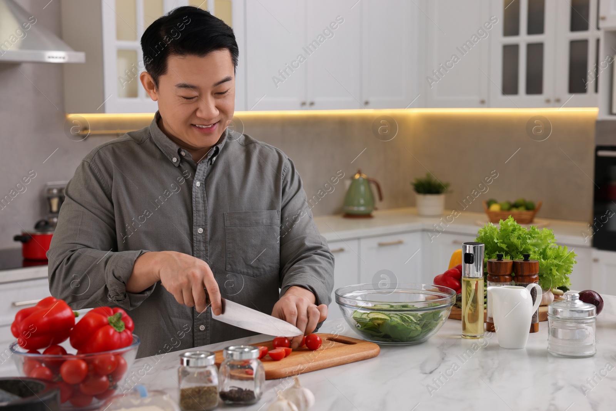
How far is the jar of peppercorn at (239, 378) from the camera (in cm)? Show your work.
Edges: (241, 345), (241, 404)
Physical size ≈ 9.6 cm
Size in pixels = 404 − 345 = 59 px
Focal length ≈ 650 px
Depth = focal length × physical size ÷ size in pixels = 650 × 9.6 ÷ 59 = 105.8 cm
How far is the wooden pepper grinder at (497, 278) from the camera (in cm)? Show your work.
Edges: (496, 258), (494, 331)
Physical size ≈ 16.7 cm
Size in pixels = √((496 − 494)² + (331 − 258)²) = 73 px
Depth = focal length × physical size ÷ size in pixels = 650 × 16.7 ÷ 73 = 148.7 cm
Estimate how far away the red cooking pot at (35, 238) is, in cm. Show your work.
Edges: (13, 238), (51, 238)
Physical size ≈ 15.6 cm
Size in pixels = 51 − 13 = 38 px
Depth = focal length × physical size ÷ size in pixels = 650 × 15.6 ÷ 38 = 266.8 cm
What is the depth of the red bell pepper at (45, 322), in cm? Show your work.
Edges: (17, 343), (78, 313)
Physical size ≈ 10.6 cm
Size in pixels = √((78 − 17)² + (343 − 313)²) = 68 px
Depth = focal length × physical size ÷ size in pixels = 650 × 10.6 ÷ 68 = 101.3 cm
